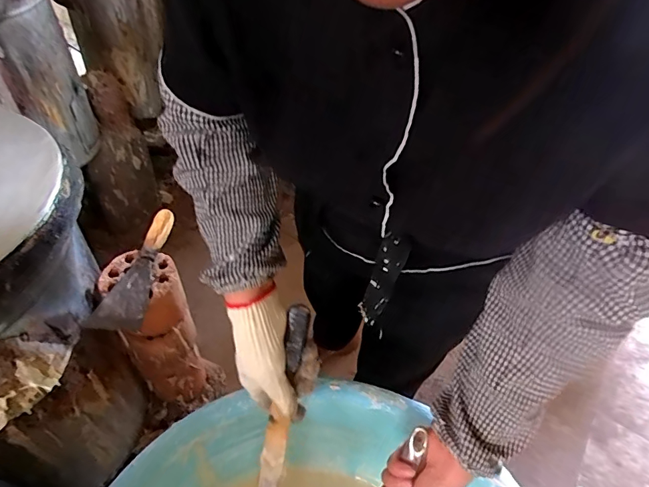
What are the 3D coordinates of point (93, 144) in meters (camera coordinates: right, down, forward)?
(-0.723, -0.309, 1.323)

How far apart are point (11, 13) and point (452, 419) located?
118.7 centimetres

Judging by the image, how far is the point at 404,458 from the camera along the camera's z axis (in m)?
0.462

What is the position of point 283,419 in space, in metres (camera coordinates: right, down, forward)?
(-0.047, 0.201, 0.487)

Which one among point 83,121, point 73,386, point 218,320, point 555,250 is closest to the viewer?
point 555,250

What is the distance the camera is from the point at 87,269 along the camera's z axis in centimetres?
54.3

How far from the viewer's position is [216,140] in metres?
0.397

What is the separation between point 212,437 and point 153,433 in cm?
27.8

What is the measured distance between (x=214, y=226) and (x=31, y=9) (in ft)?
3.201

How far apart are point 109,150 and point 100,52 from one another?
296 millimetres

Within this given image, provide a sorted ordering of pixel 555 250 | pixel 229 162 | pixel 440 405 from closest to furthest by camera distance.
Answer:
pixel 555 250
pixel 229 162
pixel 440 405

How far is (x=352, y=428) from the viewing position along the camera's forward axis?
1.941 feet

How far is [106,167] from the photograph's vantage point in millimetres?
1389

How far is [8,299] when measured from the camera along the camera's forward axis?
1.237 feet

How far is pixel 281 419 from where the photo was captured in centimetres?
48.7

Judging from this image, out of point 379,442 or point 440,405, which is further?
point 379,442

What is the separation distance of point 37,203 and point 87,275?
0.491 feet

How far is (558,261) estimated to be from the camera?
349mm

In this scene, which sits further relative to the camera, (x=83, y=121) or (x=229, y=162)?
(x=83, y=121)

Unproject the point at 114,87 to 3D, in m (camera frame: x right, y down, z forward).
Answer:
(-0.685, -0.507, 1.380)

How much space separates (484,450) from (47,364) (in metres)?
0.458

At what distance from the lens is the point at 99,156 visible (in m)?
1.351
